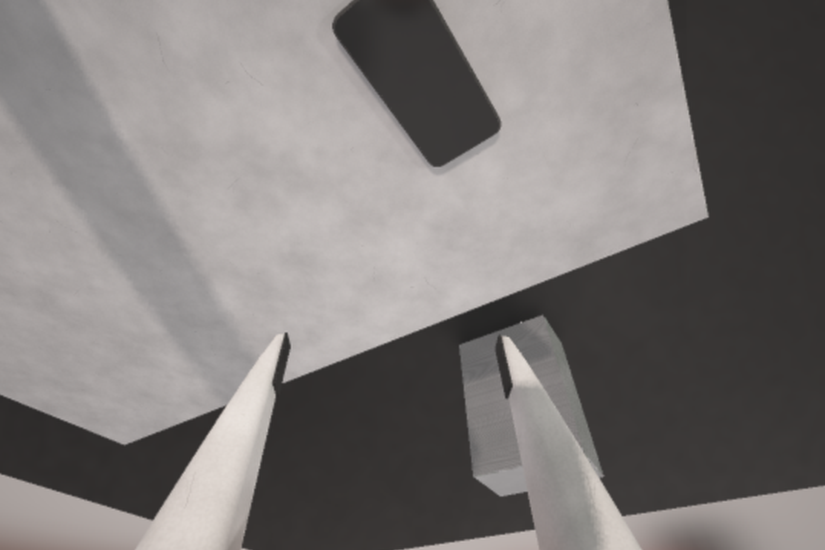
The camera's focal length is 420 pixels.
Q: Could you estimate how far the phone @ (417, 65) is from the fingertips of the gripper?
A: Around 23.8 cm.
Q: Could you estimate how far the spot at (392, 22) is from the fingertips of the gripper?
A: Around 24.1 cm.
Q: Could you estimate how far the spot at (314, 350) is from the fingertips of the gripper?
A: Around 44.2 cm.
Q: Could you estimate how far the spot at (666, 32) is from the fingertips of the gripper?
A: Around 31.1 cm.
